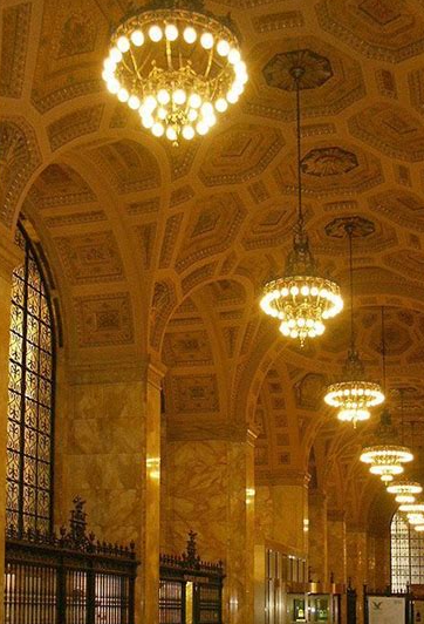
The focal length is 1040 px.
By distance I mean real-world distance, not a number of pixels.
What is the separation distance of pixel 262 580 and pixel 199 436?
305 centimetres

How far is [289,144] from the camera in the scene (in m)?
14.0

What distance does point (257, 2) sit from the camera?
10752 mm

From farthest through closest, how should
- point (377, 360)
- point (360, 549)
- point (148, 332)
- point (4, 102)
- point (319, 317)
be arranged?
1. point (360, 549)
2. point (377, 360)
3. point (148, 332)
4. point (319, 317)
5. point (4, 102)

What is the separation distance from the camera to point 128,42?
776 centimetres

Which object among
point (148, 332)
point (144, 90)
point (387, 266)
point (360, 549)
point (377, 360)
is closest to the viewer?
point (144, 90)

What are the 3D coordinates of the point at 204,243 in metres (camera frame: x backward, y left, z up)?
(-16.05, 0.12, 1.06)

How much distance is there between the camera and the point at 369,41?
37.5ft

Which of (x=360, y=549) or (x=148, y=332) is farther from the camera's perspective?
(x=360, y=549)

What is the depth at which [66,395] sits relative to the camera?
15.3 metres

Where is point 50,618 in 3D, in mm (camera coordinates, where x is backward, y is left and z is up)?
(-11699, 1830, -3482)

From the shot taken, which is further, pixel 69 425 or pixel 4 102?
pixel 69 425

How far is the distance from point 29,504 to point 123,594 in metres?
1.76

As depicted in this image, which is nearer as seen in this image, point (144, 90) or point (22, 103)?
point (144, 90)

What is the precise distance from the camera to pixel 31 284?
14.7m

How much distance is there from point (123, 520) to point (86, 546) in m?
2.01

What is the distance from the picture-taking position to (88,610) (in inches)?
499

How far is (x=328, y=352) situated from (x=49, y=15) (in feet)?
47.7

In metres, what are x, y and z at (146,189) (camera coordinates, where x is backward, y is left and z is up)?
(-14.09, 0.88, 1.66)

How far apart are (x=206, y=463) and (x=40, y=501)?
5.40 metres

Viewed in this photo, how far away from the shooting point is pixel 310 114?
13235 millimetres

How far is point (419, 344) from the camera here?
944 inches

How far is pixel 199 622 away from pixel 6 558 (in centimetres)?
739
